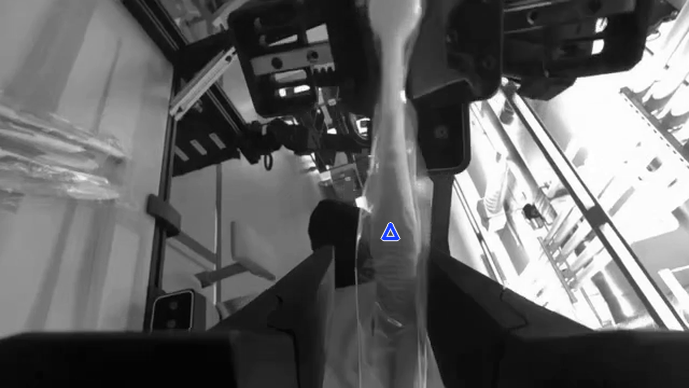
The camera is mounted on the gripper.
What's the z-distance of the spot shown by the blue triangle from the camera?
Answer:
Around 9.1 centimetres.
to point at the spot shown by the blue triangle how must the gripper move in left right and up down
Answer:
0.1 centimetres to the right / 1.6 centimetres up.
